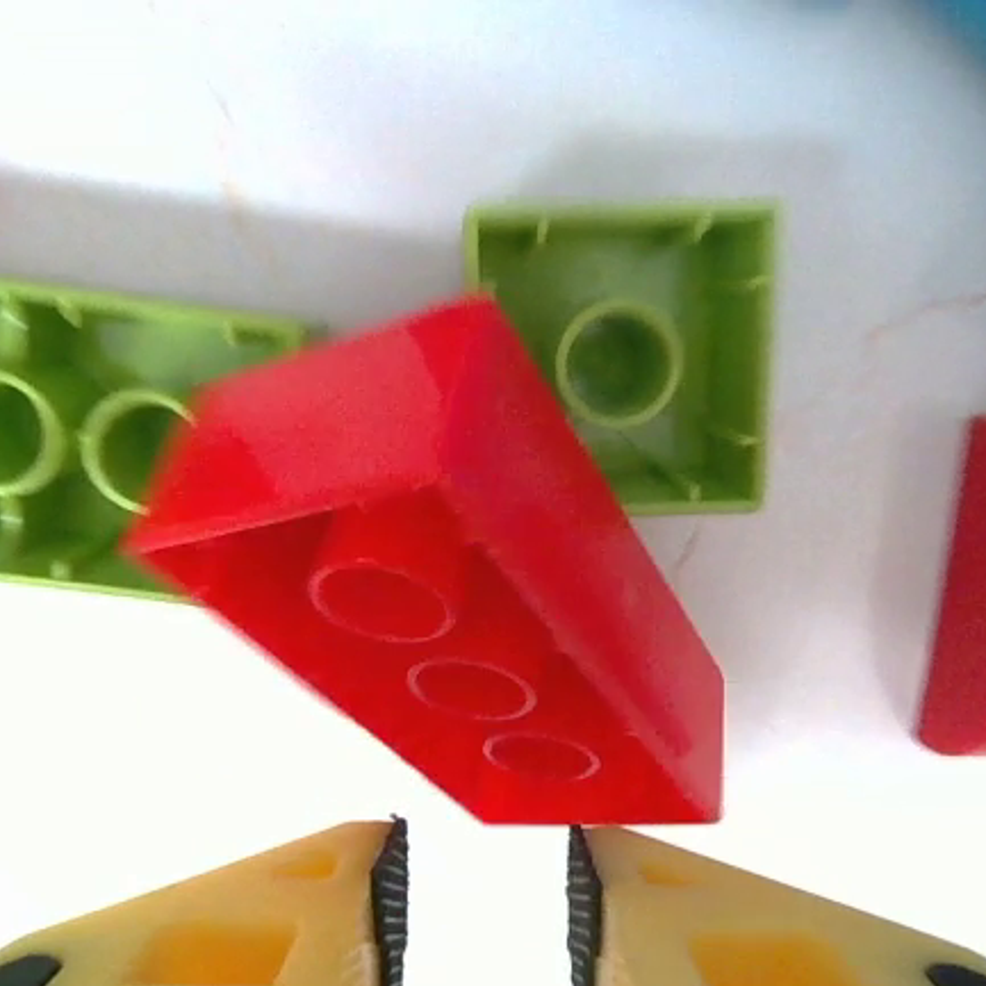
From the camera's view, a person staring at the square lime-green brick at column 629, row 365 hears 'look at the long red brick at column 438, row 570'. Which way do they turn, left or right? Left
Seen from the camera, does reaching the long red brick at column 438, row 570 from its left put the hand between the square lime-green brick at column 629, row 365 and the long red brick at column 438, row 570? No
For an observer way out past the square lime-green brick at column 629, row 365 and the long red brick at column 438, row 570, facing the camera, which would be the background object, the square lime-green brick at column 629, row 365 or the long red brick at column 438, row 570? The long red brick
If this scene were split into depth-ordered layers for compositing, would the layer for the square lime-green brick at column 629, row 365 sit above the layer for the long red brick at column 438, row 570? No
